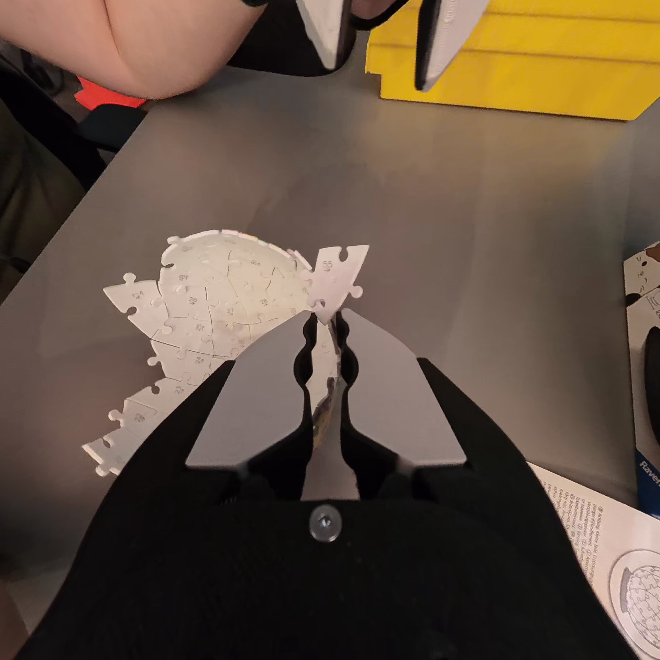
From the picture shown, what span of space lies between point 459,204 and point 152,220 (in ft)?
0.960

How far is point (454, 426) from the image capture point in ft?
0.237

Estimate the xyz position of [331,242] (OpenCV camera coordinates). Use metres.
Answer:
(0.002, -0.079, 0.251)

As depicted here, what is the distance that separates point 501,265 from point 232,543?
0.268 meters

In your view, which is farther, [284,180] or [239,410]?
[284,180]

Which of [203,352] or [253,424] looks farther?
[203,352]

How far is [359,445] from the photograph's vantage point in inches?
2.75

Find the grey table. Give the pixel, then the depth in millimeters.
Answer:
[464, 214], 258 millimeters

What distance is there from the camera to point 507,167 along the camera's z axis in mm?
276

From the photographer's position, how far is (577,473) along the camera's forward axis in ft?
0.603

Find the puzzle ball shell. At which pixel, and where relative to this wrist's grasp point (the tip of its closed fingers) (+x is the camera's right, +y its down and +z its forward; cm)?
(214, 314), offset (-7.1, -0.3, 2.8)

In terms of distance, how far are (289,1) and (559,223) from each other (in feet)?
1.362

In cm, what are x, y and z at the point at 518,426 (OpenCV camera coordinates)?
(13.3, 6.8, 19.5)

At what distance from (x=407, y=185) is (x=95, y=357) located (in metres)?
0.313

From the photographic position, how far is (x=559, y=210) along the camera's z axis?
0.841 ft

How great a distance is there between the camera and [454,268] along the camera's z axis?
0.239m

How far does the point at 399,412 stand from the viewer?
0.076 meters

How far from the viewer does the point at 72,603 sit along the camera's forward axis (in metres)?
0.044

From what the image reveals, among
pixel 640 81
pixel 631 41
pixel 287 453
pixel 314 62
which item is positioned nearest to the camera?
pixel 287 453
